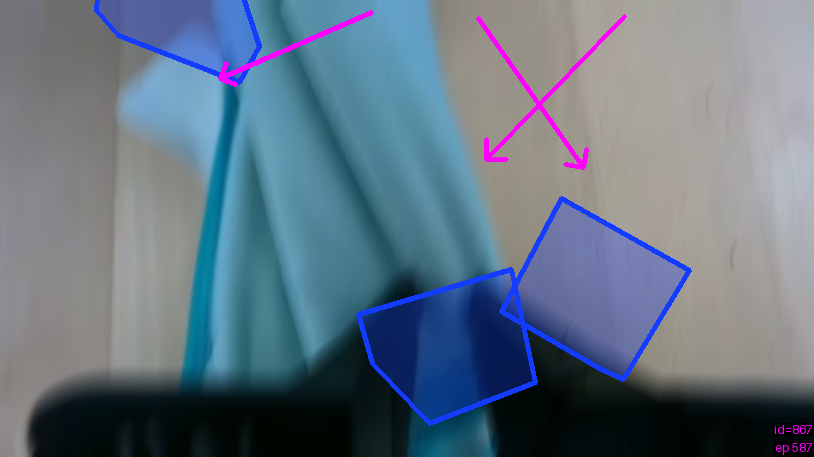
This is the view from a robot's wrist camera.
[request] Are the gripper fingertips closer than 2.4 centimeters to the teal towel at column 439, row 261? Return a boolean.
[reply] true
